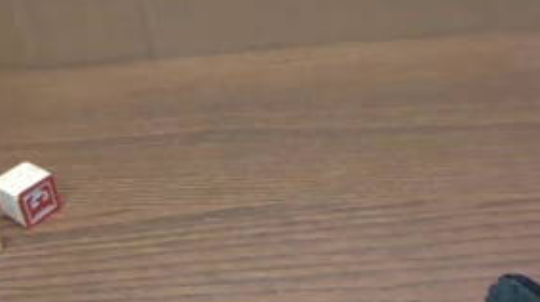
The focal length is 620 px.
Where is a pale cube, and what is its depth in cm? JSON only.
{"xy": [27, 194], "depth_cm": 41.3}
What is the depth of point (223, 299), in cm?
33.6
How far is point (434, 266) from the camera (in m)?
0.33
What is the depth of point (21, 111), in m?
0.59
